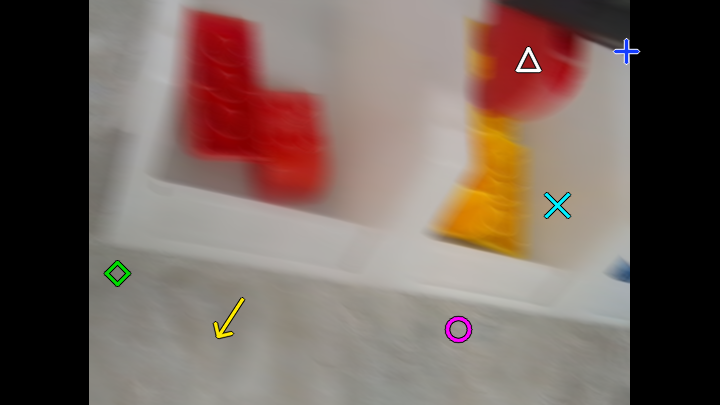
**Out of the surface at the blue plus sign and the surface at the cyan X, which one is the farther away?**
the surface at the cyan X

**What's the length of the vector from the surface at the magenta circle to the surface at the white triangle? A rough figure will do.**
around 16 cm

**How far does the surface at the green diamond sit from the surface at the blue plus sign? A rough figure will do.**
around 19 cm

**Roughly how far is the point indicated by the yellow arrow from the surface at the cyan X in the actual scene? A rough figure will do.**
around 19 cm

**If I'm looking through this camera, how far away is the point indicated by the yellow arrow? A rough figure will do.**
around 22 cm

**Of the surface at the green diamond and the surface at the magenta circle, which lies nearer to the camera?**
the surface at the green diamond

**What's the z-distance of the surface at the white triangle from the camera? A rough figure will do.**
around 18 cm

